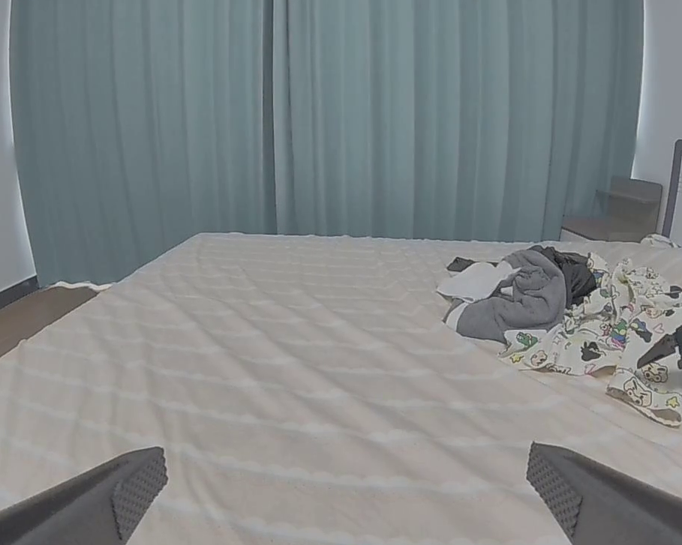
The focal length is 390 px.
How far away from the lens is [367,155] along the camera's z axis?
64.73 inches

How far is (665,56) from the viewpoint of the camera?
1.25m

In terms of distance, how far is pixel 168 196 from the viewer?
5.922 ft

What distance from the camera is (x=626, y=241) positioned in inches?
54.75

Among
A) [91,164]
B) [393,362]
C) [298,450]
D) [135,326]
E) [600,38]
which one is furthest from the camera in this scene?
[91,164]

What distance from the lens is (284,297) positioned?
909 mm

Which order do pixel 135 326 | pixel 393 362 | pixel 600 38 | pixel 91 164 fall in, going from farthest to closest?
pixel 91 164, pixel 600 38, pixel 135 326, pixel 393 362

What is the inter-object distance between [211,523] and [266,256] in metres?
0.95

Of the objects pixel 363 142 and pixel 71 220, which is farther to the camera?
pixel 71 220

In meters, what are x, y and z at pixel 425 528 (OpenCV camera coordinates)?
(0.082, 0.254, 0.338)

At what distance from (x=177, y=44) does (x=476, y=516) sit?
198.7 cm

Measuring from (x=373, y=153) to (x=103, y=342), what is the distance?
1.30 m

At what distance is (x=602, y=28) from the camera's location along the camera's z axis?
4.553 ft

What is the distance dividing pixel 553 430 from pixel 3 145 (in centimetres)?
270.6

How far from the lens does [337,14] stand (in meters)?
1.46

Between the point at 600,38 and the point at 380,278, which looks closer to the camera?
the point at 380,278

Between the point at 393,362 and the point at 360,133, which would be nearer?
the point at 393,362

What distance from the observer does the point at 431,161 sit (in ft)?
5.36

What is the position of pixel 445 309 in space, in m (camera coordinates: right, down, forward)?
(0.229, 0.082, 0.836)

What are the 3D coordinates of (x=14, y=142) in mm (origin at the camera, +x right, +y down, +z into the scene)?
(-1891, -739, 1766)

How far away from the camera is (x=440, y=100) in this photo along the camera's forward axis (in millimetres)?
1544

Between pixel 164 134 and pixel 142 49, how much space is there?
1.443 ft

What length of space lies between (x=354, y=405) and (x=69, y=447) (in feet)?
1.28
